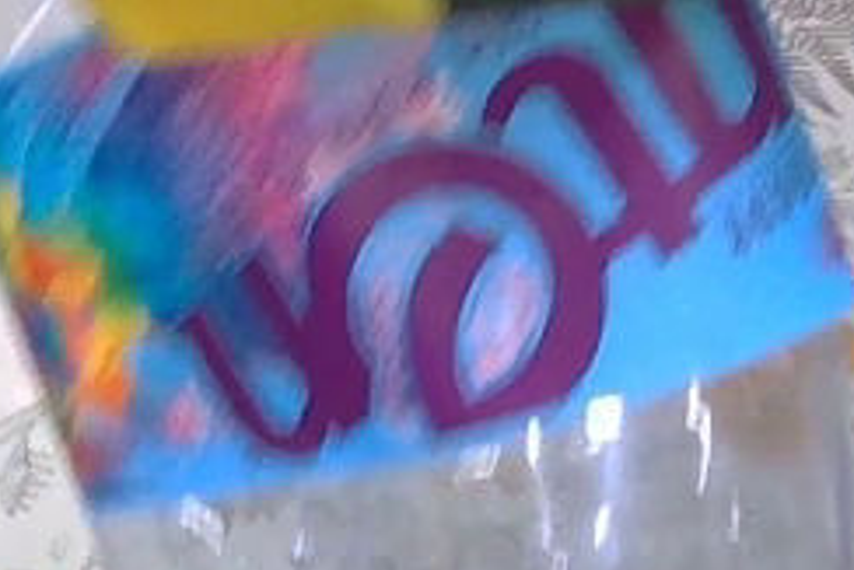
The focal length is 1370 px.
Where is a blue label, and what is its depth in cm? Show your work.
Pixel: (358, 253)
Opposite edges: (15, 302), (800, 125)
Apparent size = √((800 − 15)² + (302 − 125)²) = 805 px
True size ≈ 7.5 cm
Distance from the camera = focal length × true size / apparent size = 1370 × 7.5 / 805 = 12.8 cm
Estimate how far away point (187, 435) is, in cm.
12.8
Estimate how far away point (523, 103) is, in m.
0.114
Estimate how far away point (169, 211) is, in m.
0.122
